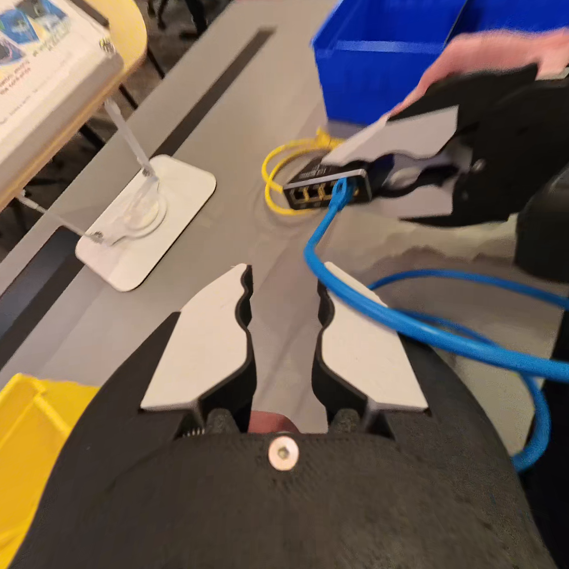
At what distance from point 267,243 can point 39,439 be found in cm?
32.6

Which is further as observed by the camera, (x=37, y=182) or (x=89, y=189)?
(x=37, y=182)

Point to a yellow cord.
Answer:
(271, 180)

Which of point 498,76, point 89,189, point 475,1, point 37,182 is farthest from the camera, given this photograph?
point 37,182

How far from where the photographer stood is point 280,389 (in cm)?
25.8

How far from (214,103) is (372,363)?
56.8 centimetres

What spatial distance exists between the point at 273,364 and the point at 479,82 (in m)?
0.27

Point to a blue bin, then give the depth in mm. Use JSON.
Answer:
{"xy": [387, 53], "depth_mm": 263}

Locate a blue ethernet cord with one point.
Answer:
(322, 234)

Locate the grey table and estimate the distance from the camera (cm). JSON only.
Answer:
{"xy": [234, 128], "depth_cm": 43.0}

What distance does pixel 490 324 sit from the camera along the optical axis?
235mm

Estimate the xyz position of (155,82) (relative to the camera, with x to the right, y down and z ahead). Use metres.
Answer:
(-1.024, -1.607, 1.942)

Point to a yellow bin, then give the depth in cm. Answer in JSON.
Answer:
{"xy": [31, 434], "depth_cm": 24.3}

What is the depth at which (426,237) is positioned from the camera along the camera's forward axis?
28.1 cm

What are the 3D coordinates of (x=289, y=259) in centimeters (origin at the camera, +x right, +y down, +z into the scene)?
(0.7, -3.1, 31.2)

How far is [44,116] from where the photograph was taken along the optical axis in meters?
0.22

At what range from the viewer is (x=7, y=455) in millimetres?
232

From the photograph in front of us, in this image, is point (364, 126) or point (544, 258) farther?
point (364, 126)

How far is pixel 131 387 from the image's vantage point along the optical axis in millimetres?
65

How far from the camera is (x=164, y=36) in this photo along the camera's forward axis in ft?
7.18

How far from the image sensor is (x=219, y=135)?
17.02 inches

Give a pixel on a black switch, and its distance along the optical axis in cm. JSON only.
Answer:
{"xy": [328, 189], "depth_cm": 20.6}

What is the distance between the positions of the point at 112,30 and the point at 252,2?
1.727ft
